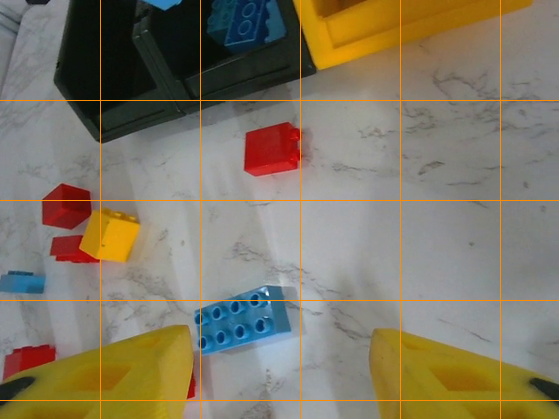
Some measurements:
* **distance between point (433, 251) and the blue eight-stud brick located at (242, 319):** 12.5 cm
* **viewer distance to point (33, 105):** 51.8 cm
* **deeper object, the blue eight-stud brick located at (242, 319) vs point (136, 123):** point (136, 123)
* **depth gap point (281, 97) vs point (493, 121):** 8.2 cm
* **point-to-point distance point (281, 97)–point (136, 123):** 13.9 cm
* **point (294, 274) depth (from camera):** 23.4 cm
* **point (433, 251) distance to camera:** 19.4 cm
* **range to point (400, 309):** 19.6 cm
